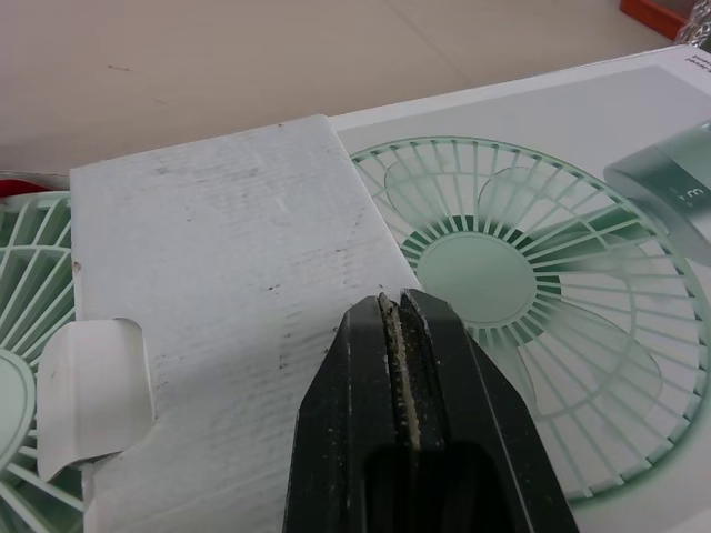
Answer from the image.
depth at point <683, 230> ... 0.121 metres.
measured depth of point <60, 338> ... 0.093 metres.
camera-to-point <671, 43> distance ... 0.344 metres.
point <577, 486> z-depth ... 0.082 metres.
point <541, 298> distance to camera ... 0.110 metres.
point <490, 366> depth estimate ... 0.073 metres.
